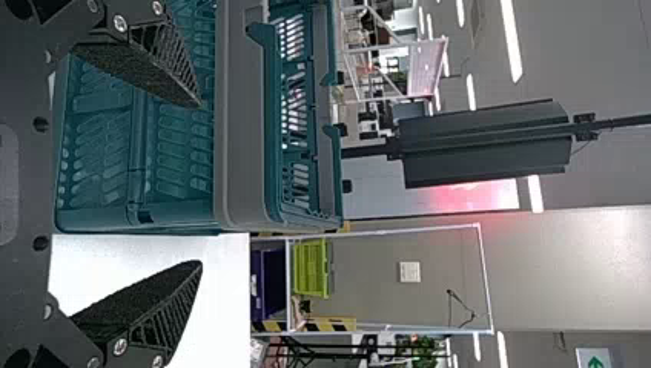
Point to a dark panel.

(484, 141)

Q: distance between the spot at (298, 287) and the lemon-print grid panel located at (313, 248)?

I don't see the lemon-print grid panel anywhere in the frame.

